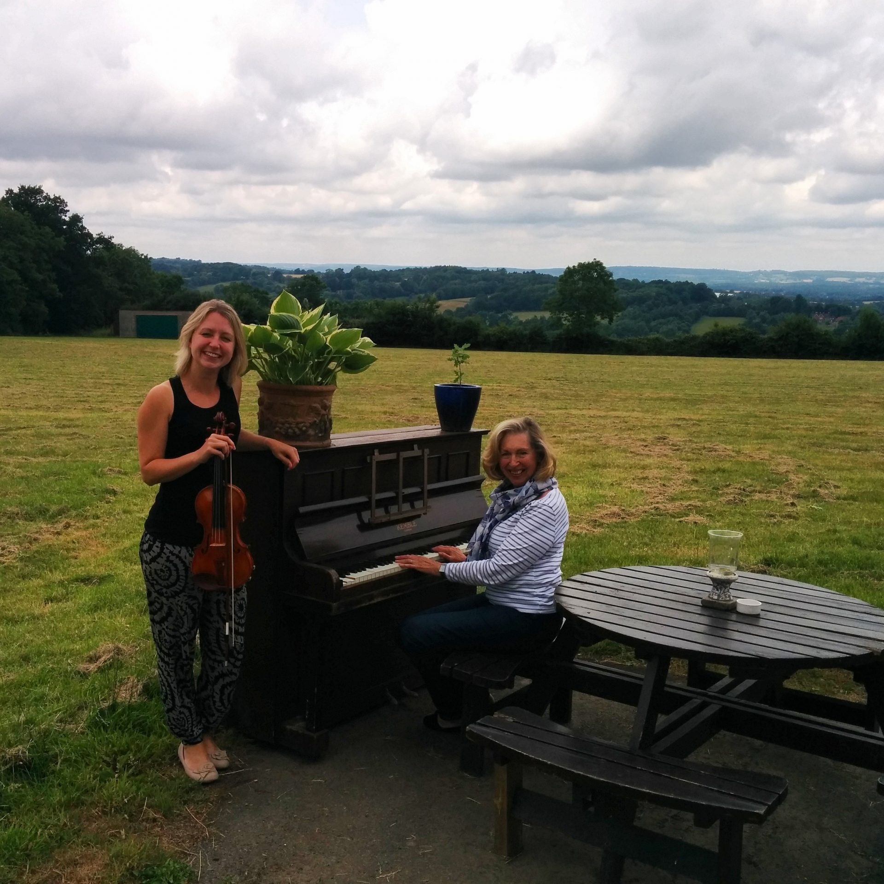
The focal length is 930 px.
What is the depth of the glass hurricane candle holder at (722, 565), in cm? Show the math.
Edge pixels: (725, 530), (718, 608)
Physical size ~ 32.9 cm
Size in pixels = sqrt((725 - 718)**2 + (608 - 530)**2) = 78 px
Depth = focal length * physical size / size in pixels = 930 * 32.9 / 78 = 392.3 cm
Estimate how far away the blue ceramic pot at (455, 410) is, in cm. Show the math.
Edge pixels: (457, 383), (457, 432)
Physical size ~ 27.6 cm
Size in pixels = 432 - 383 = 49 px
Depth = focal length * physical size / size in pixels = 930 * 27.6 / 49 = 523.8 cm
